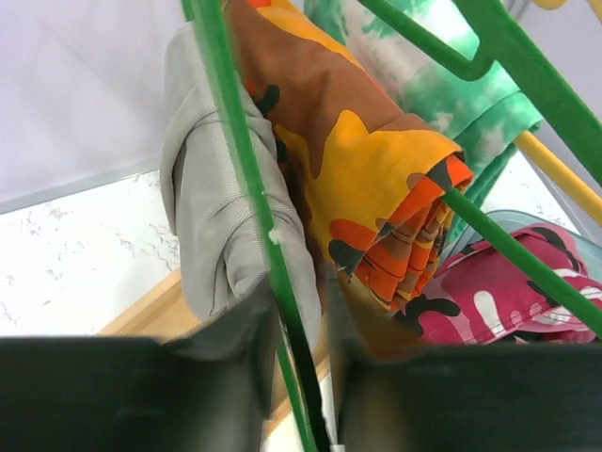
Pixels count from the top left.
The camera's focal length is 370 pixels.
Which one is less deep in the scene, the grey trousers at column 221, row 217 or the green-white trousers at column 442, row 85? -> the grey trousers
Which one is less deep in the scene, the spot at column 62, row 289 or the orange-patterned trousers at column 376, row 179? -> the orange-patterned trousers at column 376, row 179
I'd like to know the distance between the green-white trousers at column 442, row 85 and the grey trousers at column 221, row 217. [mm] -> around 161 millimeters
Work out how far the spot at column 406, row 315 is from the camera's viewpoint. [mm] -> around 400 millimeters
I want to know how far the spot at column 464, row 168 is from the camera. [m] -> around 0.189 meters
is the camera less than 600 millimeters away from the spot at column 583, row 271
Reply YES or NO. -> YES
